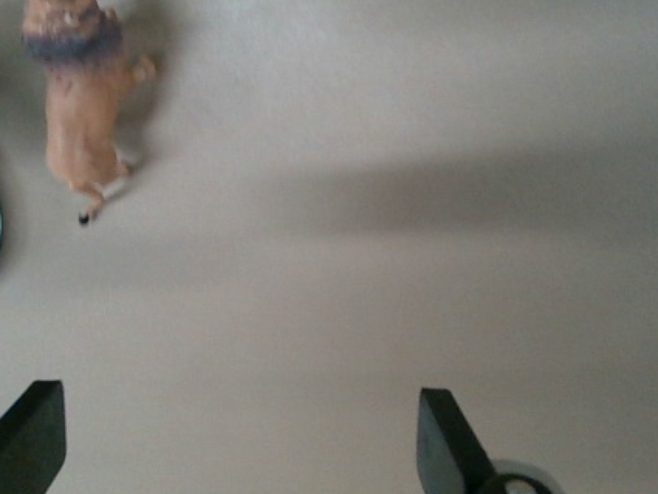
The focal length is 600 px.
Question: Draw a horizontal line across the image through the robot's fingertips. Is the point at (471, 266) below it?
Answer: no

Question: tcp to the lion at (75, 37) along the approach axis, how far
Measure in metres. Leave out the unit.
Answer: 0.068

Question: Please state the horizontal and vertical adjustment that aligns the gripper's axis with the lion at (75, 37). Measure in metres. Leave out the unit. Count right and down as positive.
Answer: (-0.066, -0.115)

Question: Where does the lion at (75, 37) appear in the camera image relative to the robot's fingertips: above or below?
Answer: above

